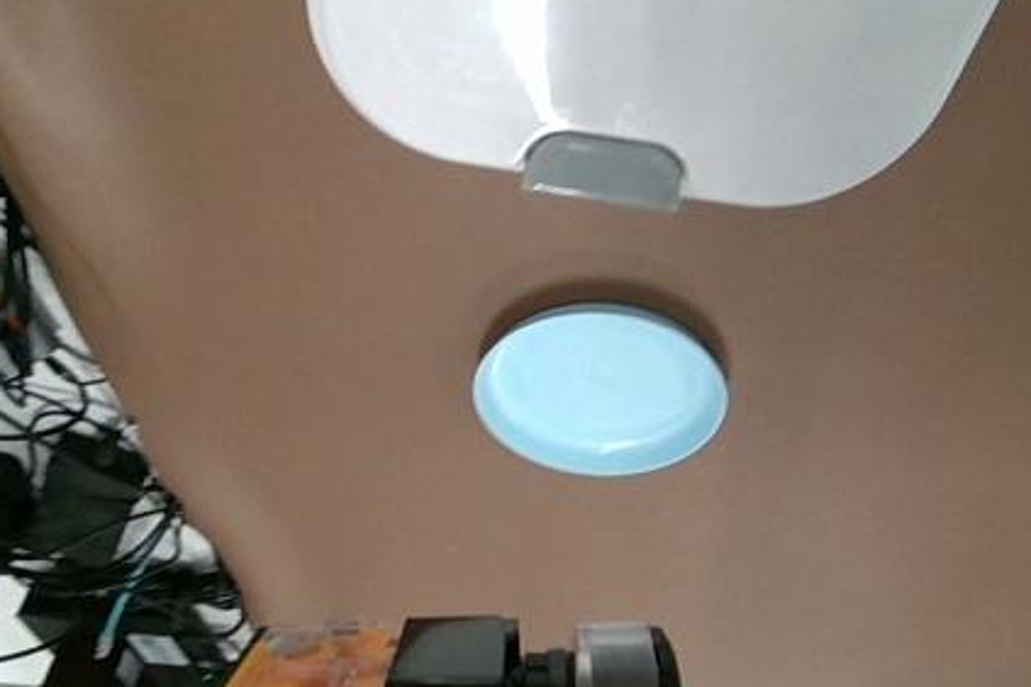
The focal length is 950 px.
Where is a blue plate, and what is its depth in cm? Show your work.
Location: (588, 388)
Edge pixels: (474, 389), (727, 389)
Size in the image = 727 - 474 = 253 px
Real size ≈ 18.9 cm
Distance = focal length * real size / size in the image = 950 * 18.9 / 253 = 71.0 cm
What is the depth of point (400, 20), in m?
0.342
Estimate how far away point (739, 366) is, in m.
0.692
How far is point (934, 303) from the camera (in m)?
0.627
